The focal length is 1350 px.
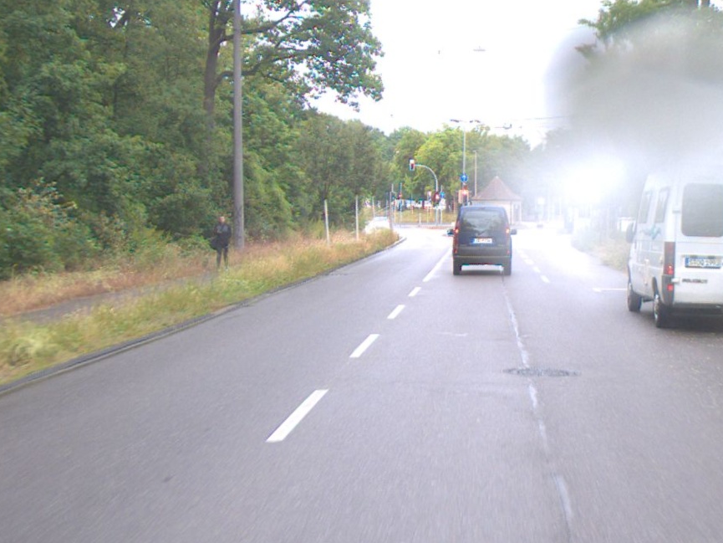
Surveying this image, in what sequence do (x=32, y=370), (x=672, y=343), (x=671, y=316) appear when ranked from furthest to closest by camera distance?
(x=671, y=316) > (x=672, y=343) > (x=32, y=370)

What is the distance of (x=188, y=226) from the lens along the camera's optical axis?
50307mm

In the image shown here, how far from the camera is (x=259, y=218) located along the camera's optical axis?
6359cm

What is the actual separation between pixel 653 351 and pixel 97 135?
99.3ft

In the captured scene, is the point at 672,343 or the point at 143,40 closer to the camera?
the point at 672,343

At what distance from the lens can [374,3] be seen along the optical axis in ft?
193

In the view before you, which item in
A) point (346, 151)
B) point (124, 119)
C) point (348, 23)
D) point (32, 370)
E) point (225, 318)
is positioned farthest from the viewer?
point (348, 23)

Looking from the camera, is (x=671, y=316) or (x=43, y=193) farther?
(x=43, y=193)

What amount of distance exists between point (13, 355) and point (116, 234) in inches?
1012

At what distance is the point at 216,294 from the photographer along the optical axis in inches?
1028

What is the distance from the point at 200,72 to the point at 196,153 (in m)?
8.17

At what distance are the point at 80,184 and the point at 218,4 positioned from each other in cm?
1861

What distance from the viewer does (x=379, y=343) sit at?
17.0 meters

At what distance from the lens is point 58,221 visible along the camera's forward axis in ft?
126

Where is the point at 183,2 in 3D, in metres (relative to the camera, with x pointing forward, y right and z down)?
(58.04, -7.50, -10.83)

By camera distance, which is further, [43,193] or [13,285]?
[43,193]

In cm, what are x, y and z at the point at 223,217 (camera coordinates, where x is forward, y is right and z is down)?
(5579, -555, -210)

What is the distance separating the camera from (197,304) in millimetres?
24448

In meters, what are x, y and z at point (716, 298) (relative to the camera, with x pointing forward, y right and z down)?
(19.50, 5.23, 0.38)

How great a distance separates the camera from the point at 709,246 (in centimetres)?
1947

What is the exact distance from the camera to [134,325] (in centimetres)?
2027

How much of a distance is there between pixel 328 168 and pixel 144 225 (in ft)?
22.7

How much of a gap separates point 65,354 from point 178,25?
1823 inches
